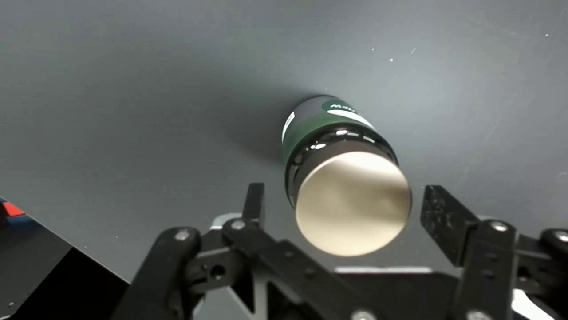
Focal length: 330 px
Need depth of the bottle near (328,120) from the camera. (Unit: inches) 7.2 inches
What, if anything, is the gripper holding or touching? Nothing; its fingers are open
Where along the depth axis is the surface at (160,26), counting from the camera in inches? 8.9 inches
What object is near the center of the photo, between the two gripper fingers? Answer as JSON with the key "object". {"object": "bottle"}
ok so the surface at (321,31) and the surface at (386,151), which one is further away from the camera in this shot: The surface at (321,31)
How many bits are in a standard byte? Eight bits
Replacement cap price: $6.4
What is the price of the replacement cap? $6.4
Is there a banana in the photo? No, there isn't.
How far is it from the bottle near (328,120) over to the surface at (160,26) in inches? 5.5 inches
